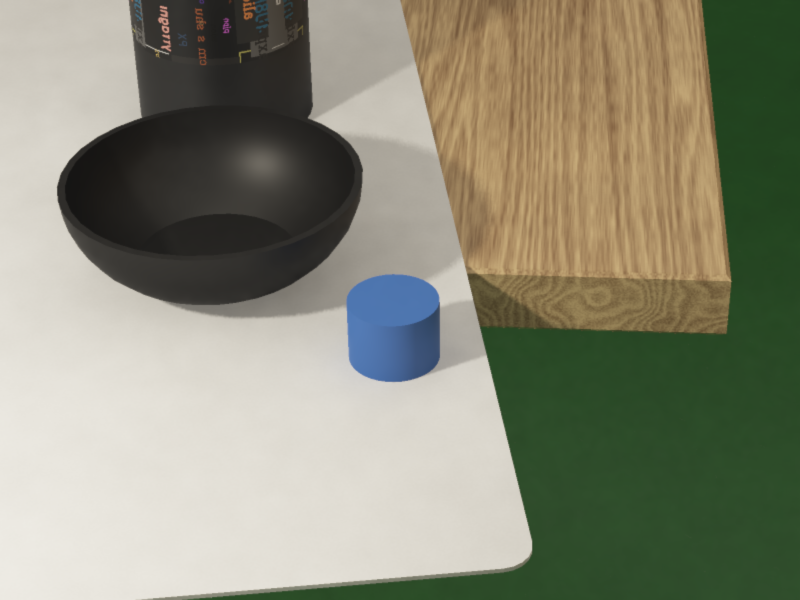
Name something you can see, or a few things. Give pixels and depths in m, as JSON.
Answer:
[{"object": "cylinder", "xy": [393, 327], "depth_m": 0.669}]

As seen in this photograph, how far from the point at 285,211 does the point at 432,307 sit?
0.362 ft

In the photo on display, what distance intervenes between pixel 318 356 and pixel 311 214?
8.1 centimetres

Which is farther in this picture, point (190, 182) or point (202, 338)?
point (190, 182)

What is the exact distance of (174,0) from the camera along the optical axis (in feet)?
2.583

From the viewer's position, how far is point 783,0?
283.7 cm

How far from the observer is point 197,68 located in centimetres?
80.2

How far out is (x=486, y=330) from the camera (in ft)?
7.052

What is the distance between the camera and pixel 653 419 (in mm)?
2010

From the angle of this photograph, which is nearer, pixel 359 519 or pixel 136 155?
pixel 359 519

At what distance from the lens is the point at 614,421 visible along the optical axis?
2.008m

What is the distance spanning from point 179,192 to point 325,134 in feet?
0.215

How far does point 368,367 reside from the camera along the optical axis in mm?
682

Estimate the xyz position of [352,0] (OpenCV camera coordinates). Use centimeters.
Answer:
(-2.3, -14.6, 94.3)

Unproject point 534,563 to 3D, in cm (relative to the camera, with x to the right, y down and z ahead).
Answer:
(12.7, 24.9, 182.9)

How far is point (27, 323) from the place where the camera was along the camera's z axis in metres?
0.717

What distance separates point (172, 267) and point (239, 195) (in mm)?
98
